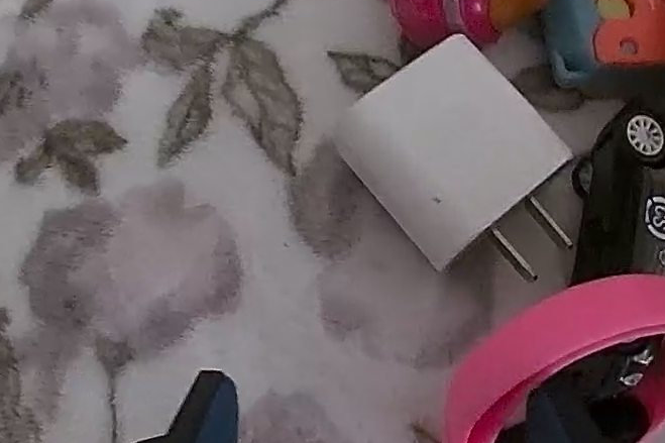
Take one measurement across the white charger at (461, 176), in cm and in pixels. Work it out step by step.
Physical size ≈ 4.3 cm
Edge pixels: (401, 229), (536, 111)
Size in the image = √((536 - 401)² + (229 - 111)²) = 179 px
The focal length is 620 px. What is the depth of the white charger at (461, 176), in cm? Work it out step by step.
Depth = focal length × physical size / size in the image = 620 × 4.3 / 179 = 14.9 cm
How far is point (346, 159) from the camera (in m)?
0.155
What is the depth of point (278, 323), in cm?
15.4
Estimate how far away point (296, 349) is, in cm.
15.3
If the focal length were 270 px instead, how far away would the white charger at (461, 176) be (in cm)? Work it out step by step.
Depth = focal length × physical size / size in the image = 270 × 4.3 / 179 = 6.5 cm
